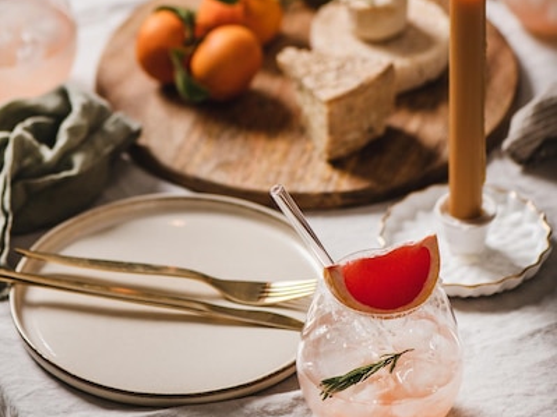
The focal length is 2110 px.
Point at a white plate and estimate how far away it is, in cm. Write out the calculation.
Location: (164, 335)
Endpoints: (21, 335), (314, 265)
Span in the image = sqrt((314 - 21)^2 + (335 - 265)^2) = 301 px
Actual span: about 19.7 cm
Depth = focal length * actual span / span in the image = 2110 * 19.7 / 301 = 138.1 cm
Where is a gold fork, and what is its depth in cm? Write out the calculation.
Location: (215, 282)
Endpoints: (17, 251), (310, 293)
Span in the image = sqrt((310 - 17)^2 + (293 - 251)^2) = 296 px
Actual span: about 19.5 cm
Depth = focal length * actual span / span in the image = 2110 * 19.5 / 296 = 139.0 cm
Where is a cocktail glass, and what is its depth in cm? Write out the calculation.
Location: (397, 373)
Endpoints: (298, 363), (461, 375)
Span in the image = sqrt((461 - 298)^2 + (375 - 363)^2) = 163 px
Actual span: about 9.7 cm
Depth = focal length * actual span / span in the image = 2110 * 9.7 / 163 = 125.6 cm
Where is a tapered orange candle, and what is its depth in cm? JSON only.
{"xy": [468, 87], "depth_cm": 134.4}
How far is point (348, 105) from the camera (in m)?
1.51
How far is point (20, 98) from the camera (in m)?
1.55
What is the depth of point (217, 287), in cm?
139.0
